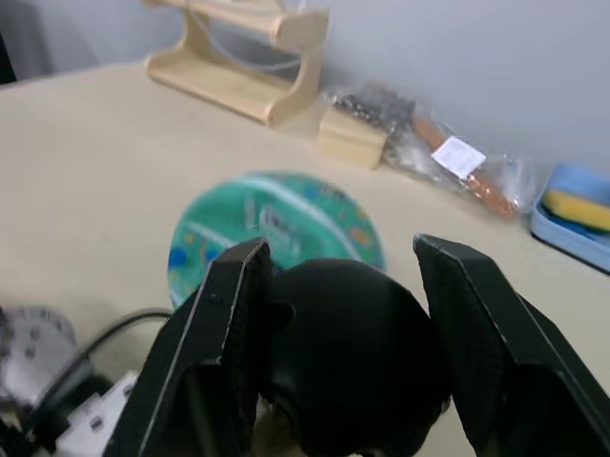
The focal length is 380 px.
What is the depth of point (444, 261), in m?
0.08
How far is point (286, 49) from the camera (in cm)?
59.9
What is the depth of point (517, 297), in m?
0.06
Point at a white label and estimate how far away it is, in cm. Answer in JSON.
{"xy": [456, 154], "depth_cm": 54.7}
